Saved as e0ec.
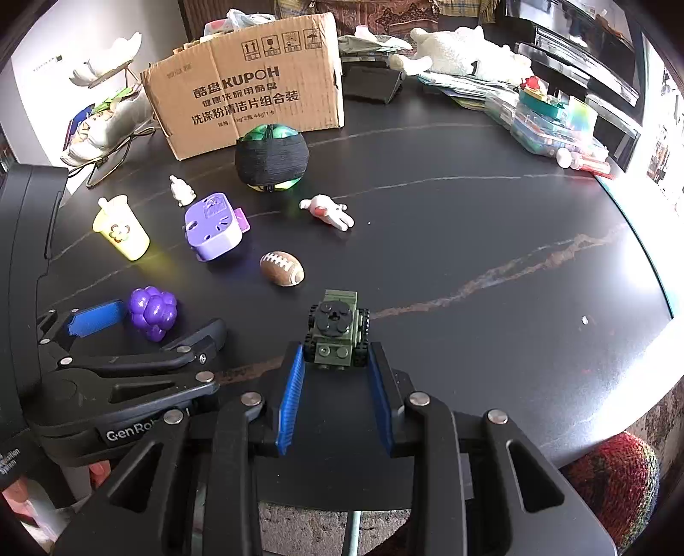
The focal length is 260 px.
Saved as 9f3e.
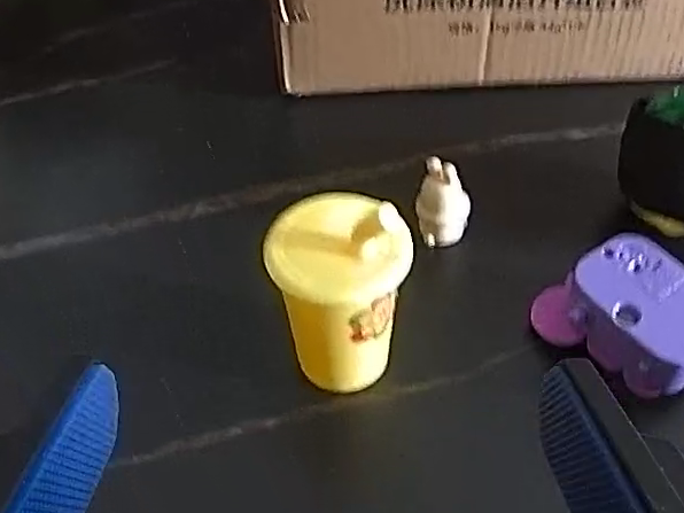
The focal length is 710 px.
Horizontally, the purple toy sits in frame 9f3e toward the right.
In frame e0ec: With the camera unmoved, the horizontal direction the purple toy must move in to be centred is right.
